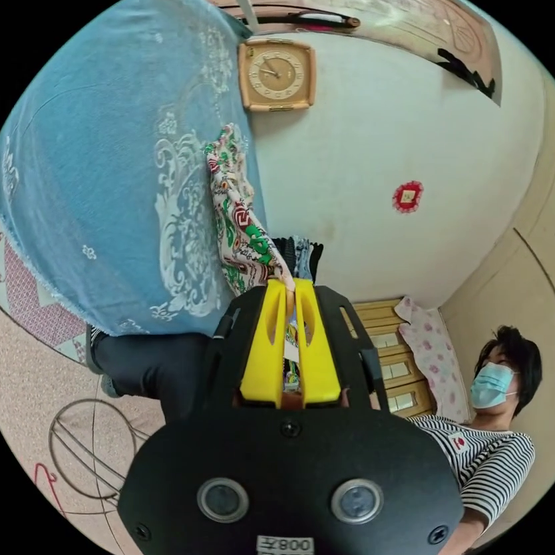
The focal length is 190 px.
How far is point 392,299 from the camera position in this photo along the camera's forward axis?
2.116 metres

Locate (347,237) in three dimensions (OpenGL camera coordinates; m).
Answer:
(0.565, 0.326, -1.425)

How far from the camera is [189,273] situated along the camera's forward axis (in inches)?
11.80

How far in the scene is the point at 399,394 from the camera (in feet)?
4.745

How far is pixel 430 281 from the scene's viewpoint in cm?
186.6

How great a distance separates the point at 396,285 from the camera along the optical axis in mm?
1917

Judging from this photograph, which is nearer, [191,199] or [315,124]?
[191,199]

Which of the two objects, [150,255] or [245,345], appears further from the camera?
[150,255]

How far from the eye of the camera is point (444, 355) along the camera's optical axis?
5.041 feet

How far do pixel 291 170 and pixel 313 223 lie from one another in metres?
0.439

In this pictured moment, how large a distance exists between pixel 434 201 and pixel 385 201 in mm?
456

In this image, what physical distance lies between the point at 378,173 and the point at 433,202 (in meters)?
0.588

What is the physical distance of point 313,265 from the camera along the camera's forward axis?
1.201 meters

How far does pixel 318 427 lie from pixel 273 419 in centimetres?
1.4

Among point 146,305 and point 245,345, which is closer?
point 245,345

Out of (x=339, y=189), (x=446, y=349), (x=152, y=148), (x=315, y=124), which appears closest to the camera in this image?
(x=152, y=148)

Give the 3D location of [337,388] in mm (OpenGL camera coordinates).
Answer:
(22, -41, -59)

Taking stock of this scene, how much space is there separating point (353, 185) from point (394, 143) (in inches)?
15.58

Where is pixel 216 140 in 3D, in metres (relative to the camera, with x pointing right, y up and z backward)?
(-0.170, 0.372, -0.414)

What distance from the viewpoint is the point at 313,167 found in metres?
0.998

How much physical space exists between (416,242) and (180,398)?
1.922 metres

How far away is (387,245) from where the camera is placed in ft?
4.814

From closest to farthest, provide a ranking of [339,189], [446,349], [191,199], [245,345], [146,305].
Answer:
1. [245,345]
2. [146,305]
3. [191,199]
4. [339,189]
5. [446,349]
